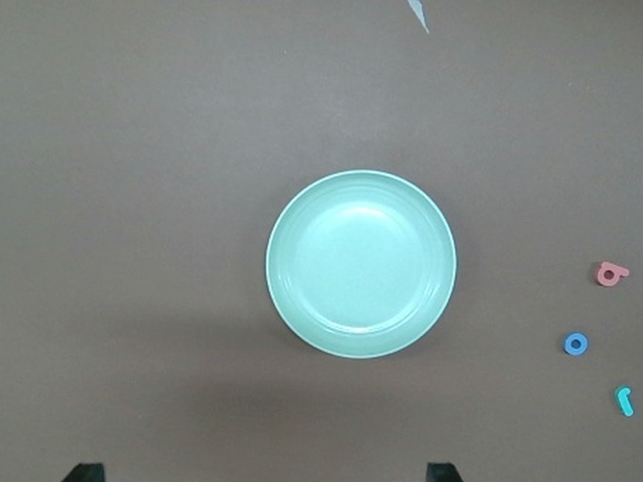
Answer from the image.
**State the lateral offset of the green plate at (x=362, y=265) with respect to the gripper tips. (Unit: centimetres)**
Right 7 centimetres

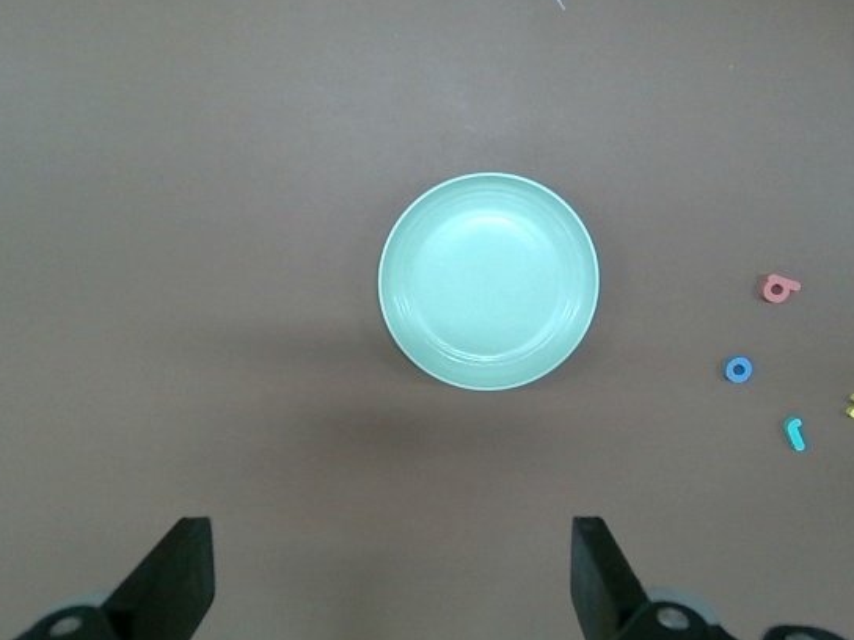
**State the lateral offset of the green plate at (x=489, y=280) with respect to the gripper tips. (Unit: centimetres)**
Right 6 centimetres

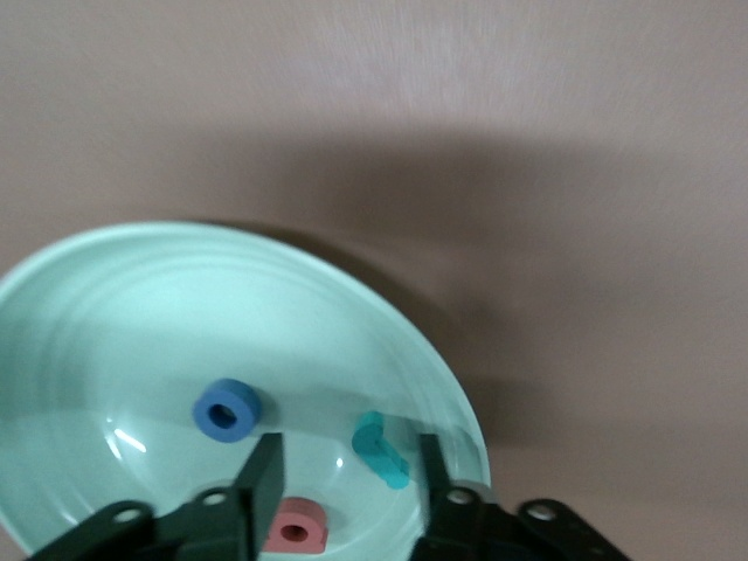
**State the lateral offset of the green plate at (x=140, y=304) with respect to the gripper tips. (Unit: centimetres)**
Left 7 centimetres

